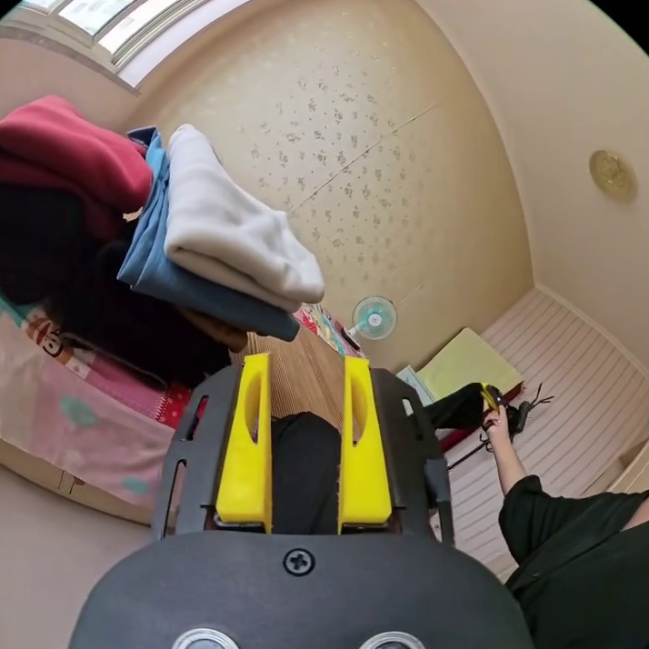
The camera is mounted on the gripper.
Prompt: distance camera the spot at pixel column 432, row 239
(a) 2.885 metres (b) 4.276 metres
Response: (a)

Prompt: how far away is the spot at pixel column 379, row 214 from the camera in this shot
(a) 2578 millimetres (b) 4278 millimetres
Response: (a)

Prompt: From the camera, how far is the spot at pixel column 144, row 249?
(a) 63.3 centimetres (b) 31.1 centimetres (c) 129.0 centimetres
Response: (b)

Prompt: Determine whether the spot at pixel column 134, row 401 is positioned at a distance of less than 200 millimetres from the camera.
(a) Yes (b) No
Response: (b)

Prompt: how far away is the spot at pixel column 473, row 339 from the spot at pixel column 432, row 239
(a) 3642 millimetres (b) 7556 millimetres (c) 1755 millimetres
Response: (c)

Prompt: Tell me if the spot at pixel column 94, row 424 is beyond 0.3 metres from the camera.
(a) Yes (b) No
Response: (a)

